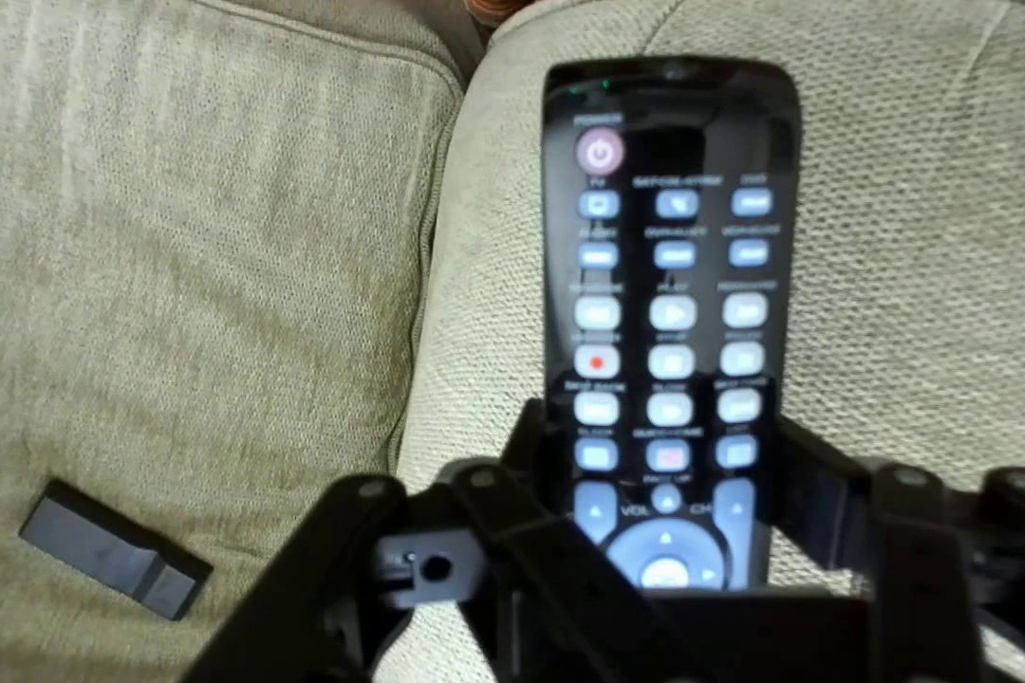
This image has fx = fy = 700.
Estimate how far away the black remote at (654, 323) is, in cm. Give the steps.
Actual size ≈ 4.8 cm
Opposite edges: (545, 323), (785, 323)
Apparent size = 785 - 545 = 240 px
Distance = focal length × actual size / apparent size = 700 × 4.8 / 240 = 14.0 cm
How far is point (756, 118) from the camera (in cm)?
12.7
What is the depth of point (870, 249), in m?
0.208
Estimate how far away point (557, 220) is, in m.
0.134
